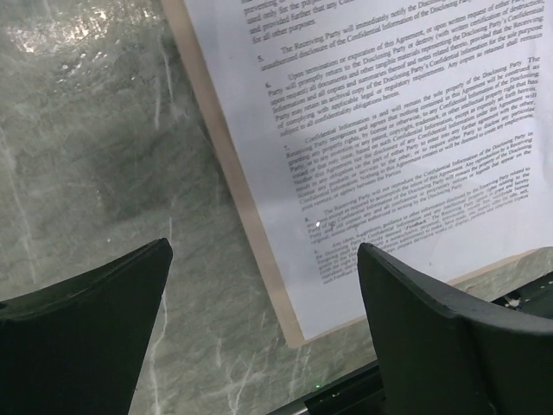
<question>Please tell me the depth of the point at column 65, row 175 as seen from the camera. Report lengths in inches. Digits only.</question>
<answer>6.4</answer>
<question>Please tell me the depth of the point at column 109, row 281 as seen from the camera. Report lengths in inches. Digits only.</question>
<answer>3.8</answer>
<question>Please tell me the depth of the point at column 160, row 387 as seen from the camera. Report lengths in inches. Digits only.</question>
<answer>9.3</answer>
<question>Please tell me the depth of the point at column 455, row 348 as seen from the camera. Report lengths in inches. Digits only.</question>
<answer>2.7</answer>
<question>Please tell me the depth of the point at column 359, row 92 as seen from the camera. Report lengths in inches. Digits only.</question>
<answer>7.6</answer>
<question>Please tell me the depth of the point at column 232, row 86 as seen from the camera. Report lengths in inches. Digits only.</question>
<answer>6.7</answer>
